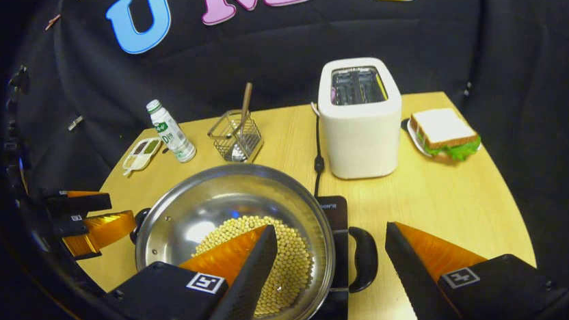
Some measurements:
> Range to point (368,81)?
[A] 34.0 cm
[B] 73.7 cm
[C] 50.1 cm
A
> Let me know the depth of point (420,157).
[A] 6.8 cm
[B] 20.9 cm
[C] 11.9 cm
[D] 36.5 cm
D
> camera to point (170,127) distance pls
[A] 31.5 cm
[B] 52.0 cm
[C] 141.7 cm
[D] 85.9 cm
B
